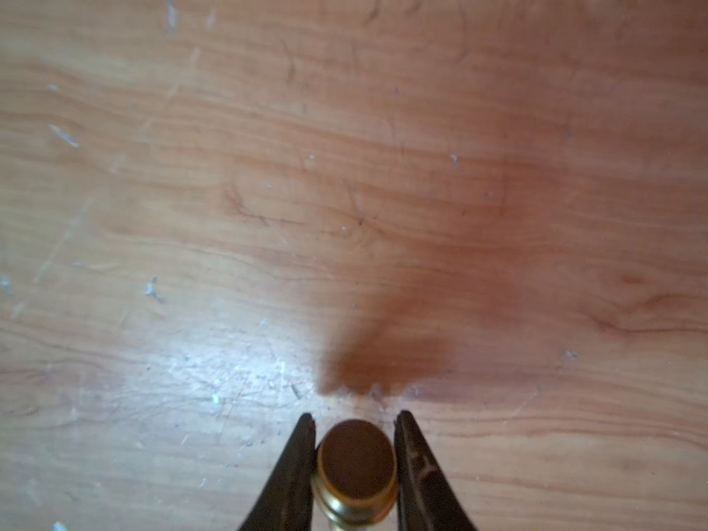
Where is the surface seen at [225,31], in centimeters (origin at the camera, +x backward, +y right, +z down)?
(-8.2, -3.6, -6.1)

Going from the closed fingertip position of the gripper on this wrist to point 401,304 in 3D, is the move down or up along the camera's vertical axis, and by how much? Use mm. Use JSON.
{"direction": "up", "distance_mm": 37}

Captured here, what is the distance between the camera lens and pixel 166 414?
11.5 centimetres

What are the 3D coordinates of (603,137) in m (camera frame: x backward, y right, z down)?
(-0.084, 0.072, -0.034)

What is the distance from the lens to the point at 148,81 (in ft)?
0.28

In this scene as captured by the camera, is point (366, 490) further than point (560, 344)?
No

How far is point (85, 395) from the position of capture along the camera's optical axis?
0.378 ft

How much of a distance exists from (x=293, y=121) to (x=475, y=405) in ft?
0.35

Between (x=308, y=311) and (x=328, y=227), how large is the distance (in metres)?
0.03

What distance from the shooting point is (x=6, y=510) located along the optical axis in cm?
13.2

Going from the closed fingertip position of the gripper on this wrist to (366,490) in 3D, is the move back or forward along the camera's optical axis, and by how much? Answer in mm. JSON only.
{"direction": "back", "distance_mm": 18}

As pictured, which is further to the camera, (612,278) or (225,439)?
(225,439)

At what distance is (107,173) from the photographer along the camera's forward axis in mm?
94

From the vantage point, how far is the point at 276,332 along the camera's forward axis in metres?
0.10

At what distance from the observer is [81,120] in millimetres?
91

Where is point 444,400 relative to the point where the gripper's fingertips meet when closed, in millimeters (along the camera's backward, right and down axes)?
(-11, 31, -4)

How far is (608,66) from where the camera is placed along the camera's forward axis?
3.13 inches

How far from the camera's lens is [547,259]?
9.3 centimetres

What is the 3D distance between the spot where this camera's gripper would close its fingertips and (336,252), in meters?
0.05

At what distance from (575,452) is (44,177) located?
202mm

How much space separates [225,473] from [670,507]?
171 mm

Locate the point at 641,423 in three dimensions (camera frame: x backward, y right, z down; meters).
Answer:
(-0.106, 0.102, 0.052)

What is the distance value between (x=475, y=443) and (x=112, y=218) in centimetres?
14.5

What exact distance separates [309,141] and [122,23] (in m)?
0.06
